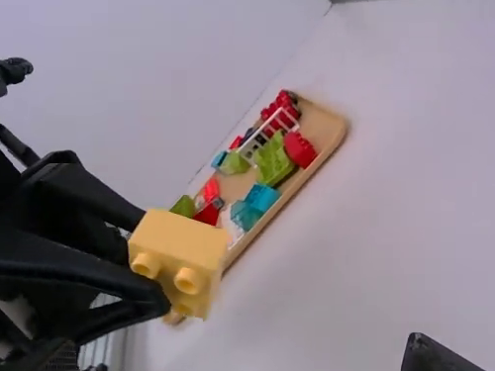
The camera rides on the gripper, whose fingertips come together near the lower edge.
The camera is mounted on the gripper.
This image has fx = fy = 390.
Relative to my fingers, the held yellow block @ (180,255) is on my left.
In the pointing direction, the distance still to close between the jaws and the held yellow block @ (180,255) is 4.3 cm.
